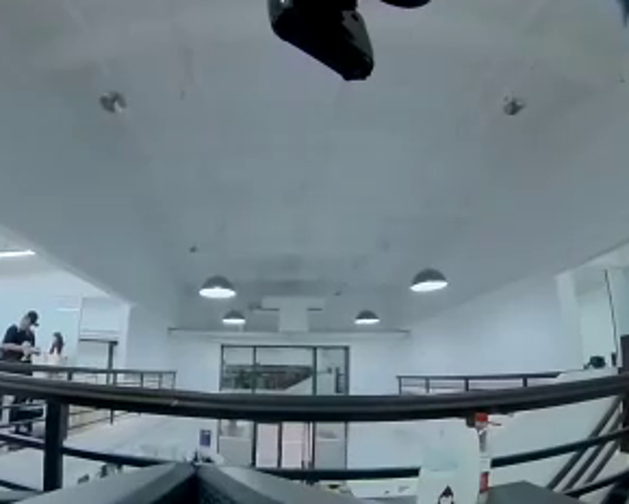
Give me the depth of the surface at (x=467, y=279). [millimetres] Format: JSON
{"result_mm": 6333}
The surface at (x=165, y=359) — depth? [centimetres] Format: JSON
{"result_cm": 600.6}
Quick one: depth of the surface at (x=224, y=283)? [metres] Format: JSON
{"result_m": 4.483}
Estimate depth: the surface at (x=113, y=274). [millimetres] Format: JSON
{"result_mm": 4028}
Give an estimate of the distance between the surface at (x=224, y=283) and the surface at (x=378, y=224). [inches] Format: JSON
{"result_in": 110.2}
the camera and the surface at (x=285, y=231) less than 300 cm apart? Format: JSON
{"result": false}
